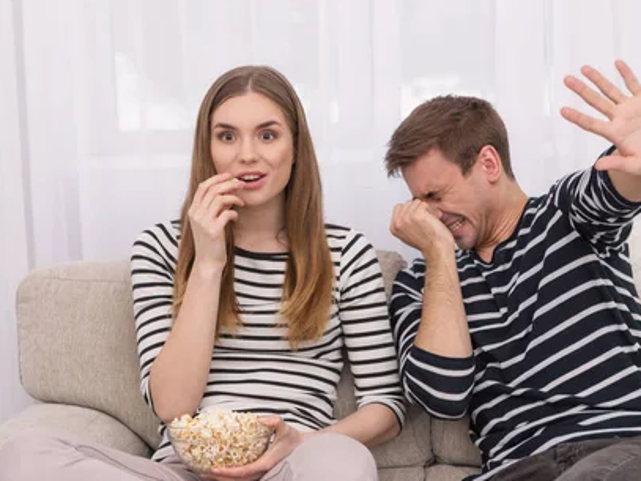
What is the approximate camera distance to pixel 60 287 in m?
2.17

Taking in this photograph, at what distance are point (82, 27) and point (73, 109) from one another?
0.19 meters

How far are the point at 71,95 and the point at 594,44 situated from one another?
1.18 m

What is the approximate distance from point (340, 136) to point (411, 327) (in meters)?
0.63

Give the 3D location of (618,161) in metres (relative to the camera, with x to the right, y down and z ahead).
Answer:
(0.45, -0.12, 1.62)

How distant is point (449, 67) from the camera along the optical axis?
2424mm

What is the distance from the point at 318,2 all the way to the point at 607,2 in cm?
64

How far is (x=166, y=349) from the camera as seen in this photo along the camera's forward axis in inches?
72.4

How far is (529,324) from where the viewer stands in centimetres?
186

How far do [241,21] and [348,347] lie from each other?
843 millimetres

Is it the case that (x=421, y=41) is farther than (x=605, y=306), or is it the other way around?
(x=421, y=41)

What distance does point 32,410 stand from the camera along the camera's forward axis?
2.09 meters

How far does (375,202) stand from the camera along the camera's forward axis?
2.44 meters

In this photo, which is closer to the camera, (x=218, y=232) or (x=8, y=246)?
(x=218, y=232)

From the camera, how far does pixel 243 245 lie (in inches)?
79.5

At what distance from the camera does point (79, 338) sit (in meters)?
2.13

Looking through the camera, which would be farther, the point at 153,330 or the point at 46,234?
the point at 46,234

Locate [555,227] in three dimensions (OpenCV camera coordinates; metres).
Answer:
(0.41, -0.02, 1.88)

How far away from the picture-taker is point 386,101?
93.9 inches

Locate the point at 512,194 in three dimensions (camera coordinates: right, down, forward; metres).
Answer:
(0.36, -0.08, 1.98)

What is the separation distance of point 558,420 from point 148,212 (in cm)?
111
